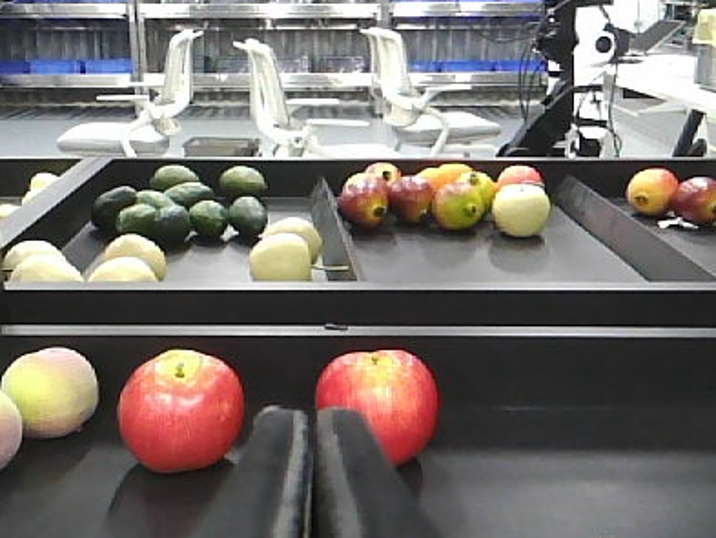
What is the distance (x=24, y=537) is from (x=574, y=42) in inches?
78.35

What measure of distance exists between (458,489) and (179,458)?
21.3cm

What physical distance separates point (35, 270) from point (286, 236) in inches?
11.30

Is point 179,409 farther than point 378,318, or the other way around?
point 378,318

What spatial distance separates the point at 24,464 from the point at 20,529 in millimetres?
95

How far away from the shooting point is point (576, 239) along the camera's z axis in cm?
135.9

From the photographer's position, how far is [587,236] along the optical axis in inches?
54.47

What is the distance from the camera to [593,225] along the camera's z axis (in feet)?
4.588

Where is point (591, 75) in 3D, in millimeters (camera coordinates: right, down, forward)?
(568, -474, 2245)

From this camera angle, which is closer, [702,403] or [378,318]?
[702,403]

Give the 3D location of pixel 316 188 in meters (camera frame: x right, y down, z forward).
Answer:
(-0.073, -0.137, 1.536)

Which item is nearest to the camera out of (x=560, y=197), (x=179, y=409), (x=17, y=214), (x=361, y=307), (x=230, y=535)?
(x=230, y=535)

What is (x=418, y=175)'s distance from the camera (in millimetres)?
1442

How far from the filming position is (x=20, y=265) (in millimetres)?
949

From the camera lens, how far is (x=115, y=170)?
154.5 cm

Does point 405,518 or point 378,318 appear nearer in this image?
point 405,518

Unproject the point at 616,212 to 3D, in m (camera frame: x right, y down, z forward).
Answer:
(0.369, -0.082, 1.322)

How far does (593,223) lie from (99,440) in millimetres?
888

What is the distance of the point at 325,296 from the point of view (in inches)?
35.84

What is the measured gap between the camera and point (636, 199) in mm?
1468

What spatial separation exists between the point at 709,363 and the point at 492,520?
28.8cm

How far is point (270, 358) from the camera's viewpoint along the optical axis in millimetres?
811

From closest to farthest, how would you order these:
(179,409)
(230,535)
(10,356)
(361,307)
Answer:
1. (230,535)
2. (179,409)
3. (10,356)
4. (361,307)
